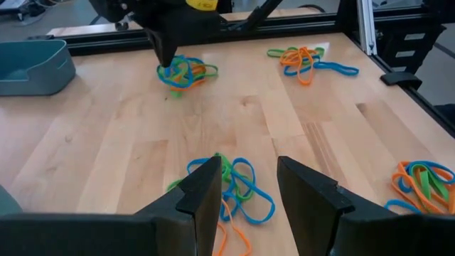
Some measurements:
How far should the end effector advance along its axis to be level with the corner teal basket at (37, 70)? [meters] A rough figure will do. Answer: 0.28 m
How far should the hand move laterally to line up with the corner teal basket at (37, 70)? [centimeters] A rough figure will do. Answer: 32 cm to the left
